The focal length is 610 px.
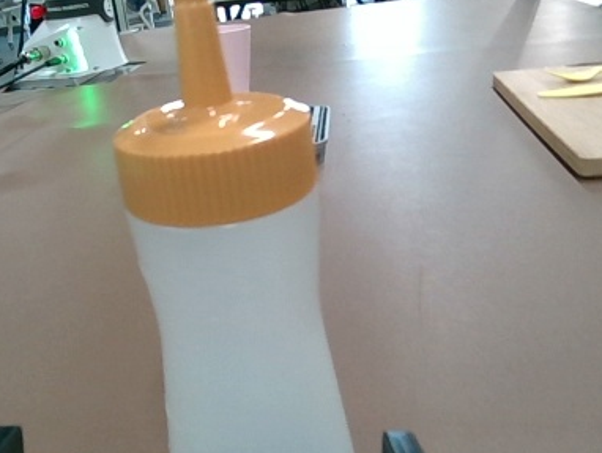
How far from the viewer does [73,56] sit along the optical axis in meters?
1.112

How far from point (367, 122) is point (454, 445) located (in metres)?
0.483

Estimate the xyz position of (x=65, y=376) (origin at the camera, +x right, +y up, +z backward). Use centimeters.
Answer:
(-12.5, -7.9, -31.3)

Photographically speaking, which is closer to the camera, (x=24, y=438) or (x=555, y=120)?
(x=24, y=438)

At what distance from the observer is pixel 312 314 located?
165mm

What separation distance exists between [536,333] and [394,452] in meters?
0.210

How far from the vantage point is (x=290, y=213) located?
0.481 ft

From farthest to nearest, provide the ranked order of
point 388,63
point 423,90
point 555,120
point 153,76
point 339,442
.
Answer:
point 153,76
point 388,63
point 423,90
point 555,120
point 339,442

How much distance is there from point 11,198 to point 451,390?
460mm

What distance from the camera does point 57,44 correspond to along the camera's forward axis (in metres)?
1.108

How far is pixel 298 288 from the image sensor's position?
157 millimetres

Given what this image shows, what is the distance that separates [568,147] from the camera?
0.527 m

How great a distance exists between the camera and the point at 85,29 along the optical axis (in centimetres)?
111.8

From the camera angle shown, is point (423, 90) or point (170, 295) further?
point (423, 90)

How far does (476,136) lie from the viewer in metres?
0.615

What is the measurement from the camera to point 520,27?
115.0 cm

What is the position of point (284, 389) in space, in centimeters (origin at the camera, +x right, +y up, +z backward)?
(-0.5, -4.4, -16.6)

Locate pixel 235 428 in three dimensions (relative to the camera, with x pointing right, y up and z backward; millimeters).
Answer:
(-19, -57, -171)

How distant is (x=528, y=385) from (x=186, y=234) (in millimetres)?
205

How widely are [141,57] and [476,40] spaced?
0.680 meters

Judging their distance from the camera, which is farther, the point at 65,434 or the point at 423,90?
the point at 423,90

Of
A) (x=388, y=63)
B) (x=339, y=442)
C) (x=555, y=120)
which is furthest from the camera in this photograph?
(x=388, y=63)

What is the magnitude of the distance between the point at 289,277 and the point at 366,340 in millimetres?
183
